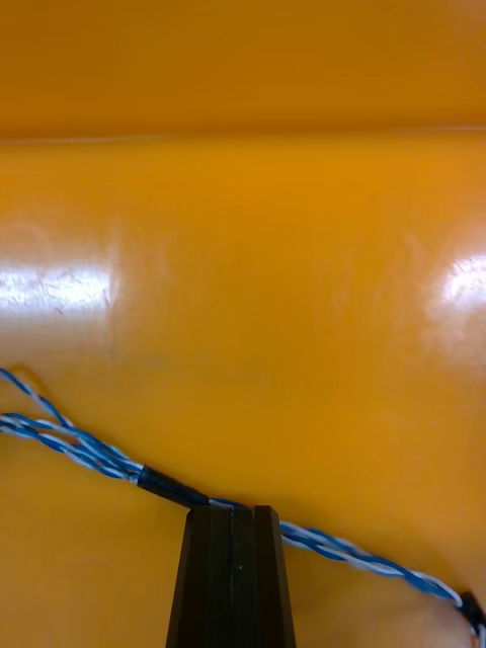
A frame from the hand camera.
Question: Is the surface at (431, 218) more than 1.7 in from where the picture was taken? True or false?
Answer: true

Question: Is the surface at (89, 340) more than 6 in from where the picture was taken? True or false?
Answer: false

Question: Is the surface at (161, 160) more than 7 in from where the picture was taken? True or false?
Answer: false

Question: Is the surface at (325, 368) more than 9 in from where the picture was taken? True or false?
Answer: false

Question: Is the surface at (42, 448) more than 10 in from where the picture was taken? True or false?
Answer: false

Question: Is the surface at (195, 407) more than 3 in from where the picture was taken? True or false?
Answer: true

